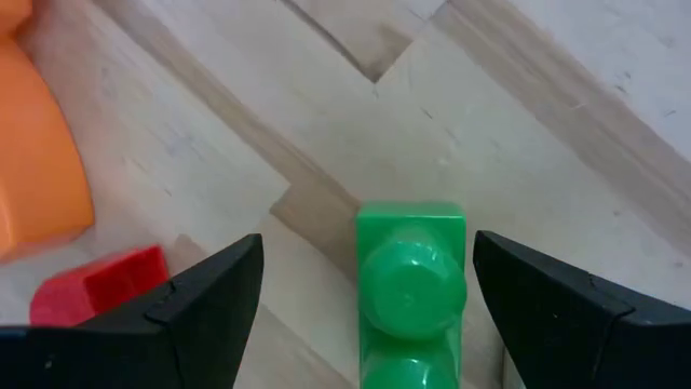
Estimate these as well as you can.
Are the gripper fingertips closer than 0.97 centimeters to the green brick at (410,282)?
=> no
